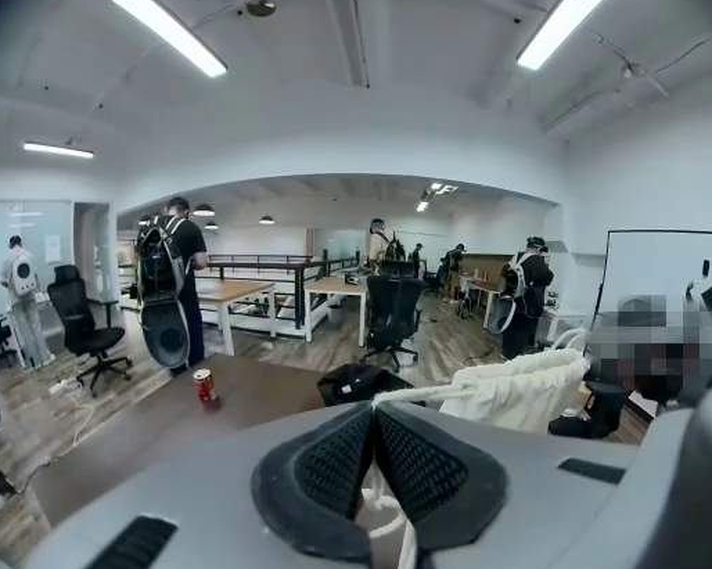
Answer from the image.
When point (376, 285) and point (435, 310) are compared by camera distance, the farther is point (435, 310).
In camera coordinates, point (219, 303) has a depth of 171cm.
The distance between the lens and point (262, 367) is 70cm.
Relative to the camera, point (452, 231) sits at a depth of 515cm.
The camera sees point (353, 150) at a depth of 227cm.
From the viewpoint of this photo, point (259, 334) is 273cm away.
The direct distance between point (376, 285) and point (262, 367) works out to 131cm.
